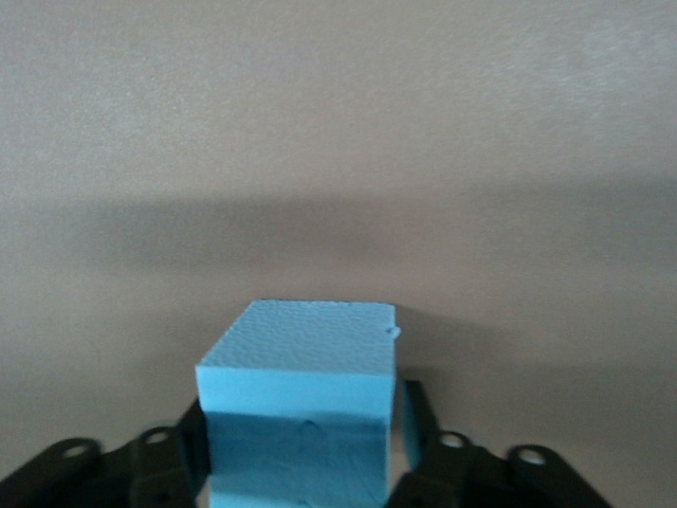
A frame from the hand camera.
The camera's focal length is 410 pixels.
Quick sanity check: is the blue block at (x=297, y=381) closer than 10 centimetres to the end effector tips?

Yes

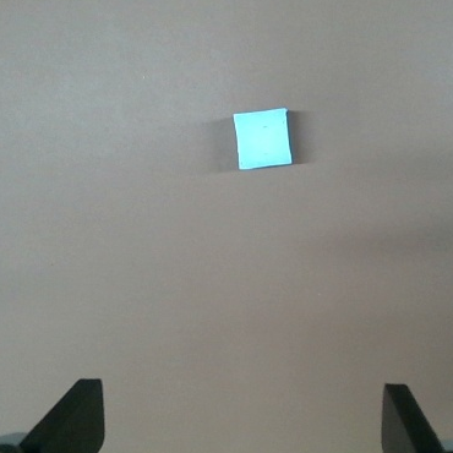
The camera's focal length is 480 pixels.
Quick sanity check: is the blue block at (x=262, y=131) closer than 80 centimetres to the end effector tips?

Yes

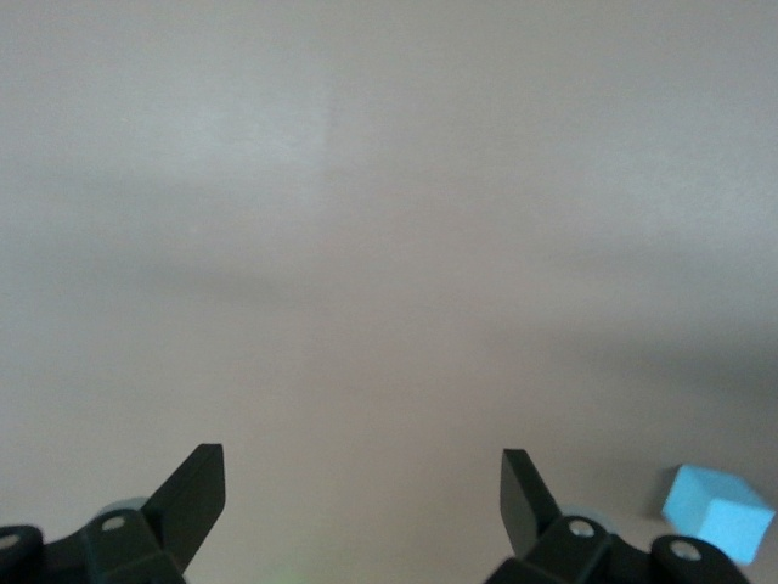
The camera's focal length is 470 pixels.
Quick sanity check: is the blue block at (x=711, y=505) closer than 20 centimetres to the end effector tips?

No

